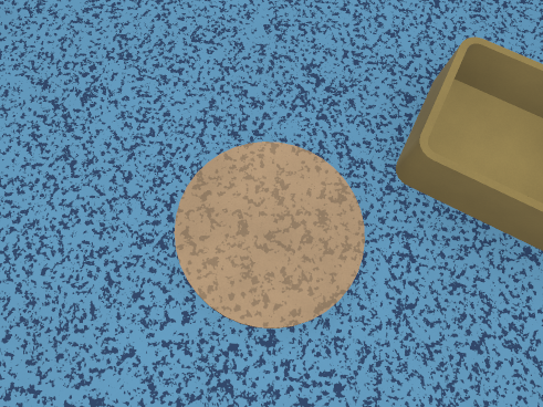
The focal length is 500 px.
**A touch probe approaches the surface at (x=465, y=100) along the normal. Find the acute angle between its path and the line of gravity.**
0°

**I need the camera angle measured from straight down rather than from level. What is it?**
18°

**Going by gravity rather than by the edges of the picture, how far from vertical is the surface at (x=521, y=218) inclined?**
0°

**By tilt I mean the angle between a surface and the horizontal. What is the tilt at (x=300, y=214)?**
0°

